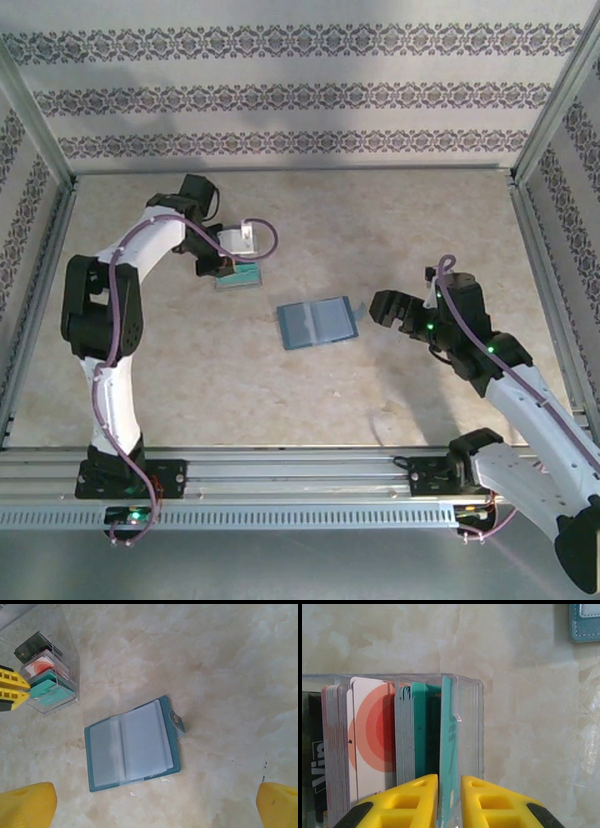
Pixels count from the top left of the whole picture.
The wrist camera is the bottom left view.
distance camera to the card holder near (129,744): 28.8 cm
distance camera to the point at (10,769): 46.7 cm
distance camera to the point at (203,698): 25.5 cm
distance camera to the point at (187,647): 28.6 cm
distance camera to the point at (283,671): 21.2 cm
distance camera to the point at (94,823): 30.0 cm
